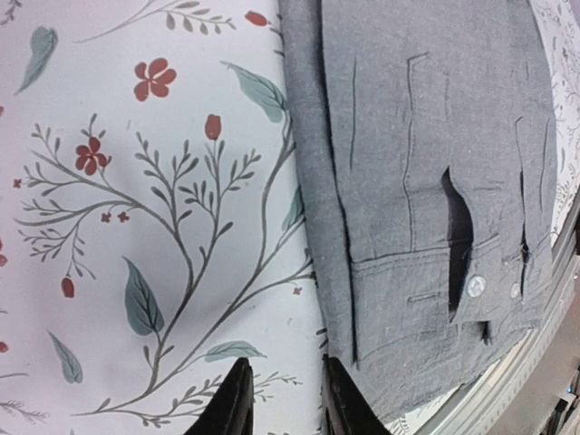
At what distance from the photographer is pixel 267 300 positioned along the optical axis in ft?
0.408

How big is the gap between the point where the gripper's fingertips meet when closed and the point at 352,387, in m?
0.028

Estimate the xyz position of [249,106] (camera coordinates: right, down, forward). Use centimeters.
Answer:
(-1.4, -4.1, 11.2)

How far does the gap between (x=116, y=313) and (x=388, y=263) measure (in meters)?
0.117

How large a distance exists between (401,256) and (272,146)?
0.076 metres

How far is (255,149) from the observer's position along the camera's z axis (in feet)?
0.378

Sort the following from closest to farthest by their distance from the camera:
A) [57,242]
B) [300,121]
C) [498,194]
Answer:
[57,242] < [300,121] < [498,194]

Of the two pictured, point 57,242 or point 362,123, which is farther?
point 362,123

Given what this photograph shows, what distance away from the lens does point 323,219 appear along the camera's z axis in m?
0.124

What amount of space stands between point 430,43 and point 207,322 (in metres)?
0.169

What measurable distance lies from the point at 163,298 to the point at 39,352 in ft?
0.210

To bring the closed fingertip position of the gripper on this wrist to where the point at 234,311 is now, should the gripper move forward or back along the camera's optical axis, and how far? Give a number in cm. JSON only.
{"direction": "forward", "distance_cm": 2.6}

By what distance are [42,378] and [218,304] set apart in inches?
3.56

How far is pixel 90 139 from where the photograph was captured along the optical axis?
0.304 ft

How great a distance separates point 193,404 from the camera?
118 mm

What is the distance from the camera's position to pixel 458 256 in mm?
149

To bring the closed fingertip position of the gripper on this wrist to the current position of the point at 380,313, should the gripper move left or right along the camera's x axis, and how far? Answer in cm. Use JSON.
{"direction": "right", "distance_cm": 4.3}

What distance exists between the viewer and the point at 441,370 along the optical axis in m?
0.167

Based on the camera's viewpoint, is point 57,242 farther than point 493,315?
No

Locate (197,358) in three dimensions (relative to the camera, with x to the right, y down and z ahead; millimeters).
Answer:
(-38, 61, 116)

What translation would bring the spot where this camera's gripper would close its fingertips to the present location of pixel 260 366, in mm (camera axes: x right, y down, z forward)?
(-12, 17, 33)

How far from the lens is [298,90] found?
11.8 centimetres

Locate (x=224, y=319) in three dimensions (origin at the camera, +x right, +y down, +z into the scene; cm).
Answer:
(-2.5, 4.3, 11.9)

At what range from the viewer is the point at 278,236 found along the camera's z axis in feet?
0.403

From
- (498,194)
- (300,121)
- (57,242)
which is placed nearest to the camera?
(57,242)

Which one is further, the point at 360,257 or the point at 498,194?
the point at 498,194
